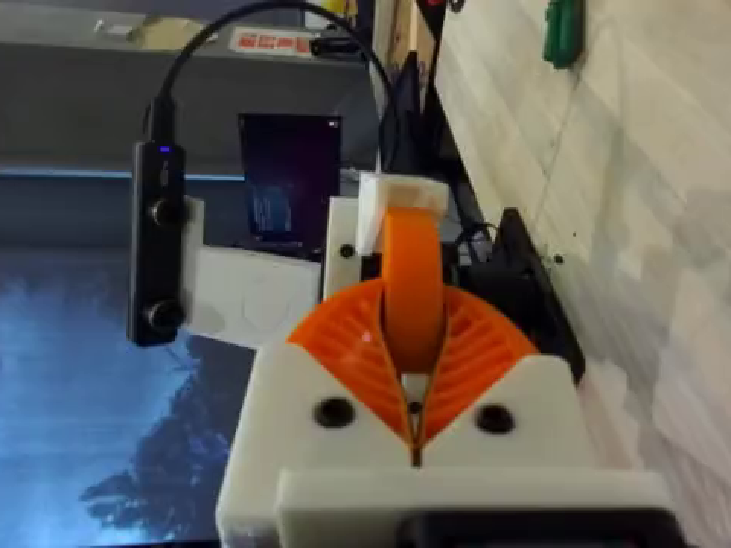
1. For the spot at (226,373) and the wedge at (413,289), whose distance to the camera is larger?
the spot at (226,373)
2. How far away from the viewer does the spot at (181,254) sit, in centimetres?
35.1 cm
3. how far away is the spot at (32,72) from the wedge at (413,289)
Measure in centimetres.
399.1 cm
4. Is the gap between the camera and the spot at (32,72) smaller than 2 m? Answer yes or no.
no
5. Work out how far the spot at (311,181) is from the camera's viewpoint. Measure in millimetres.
2138 mm
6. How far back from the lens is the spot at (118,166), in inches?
148.8 in
